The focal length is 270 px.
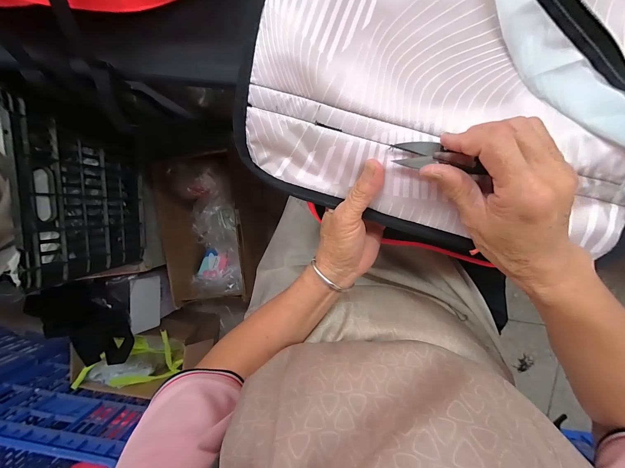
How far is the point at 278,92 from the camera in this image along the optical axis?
0.23m

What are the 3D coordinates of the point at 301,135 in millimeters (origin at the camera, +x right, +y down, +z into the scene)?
(-10, -88, 244)

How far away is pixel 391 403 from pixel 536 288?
14.2 cm

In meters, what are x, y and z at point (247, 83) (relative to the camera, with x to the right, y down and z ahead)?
(-0.055, -0.127, 0.228)

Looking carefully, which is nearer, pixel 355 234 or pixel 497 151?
pixel 497 151

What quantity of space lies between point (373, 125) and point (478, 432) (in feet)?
0.71

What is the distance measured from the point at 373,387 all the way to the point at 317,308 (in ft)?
0.35

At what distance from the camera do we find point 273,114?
238 mm

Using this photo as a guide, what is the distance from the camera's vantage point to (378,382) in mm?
210

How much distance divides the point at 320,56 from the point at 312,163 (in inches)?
3.32

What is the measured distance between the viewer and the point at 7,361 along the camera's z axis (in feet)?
3.36

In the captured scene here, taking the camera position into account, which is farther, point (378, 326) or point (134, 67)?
point (134, 67)

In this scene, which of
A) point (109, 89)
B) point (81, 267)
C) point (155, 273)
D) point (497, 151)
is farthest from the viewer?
point (155, 273)

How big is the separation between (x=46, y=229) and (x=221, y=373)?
43.4cm

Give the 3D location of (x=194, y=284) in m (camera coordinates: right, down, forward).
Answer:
(-0.397, 0.170, 0.916)

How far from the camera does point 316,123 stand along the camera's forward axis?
0.24m

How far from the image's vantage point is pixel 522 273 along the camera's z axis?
0.682 feet

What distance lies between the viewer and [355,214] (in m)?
0.25

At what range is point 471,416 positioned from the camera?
158 mm

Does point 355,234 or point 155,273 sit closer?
point 355,234

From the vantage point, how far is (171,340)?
921 mm

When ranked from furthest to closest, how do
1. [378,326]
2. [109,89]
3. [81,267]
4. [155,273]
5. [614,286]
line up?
[614,286] > [155,273] > [81,267] > [109,89] > [378,326]

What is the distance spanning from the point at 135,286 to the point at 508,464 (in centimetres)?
93.9
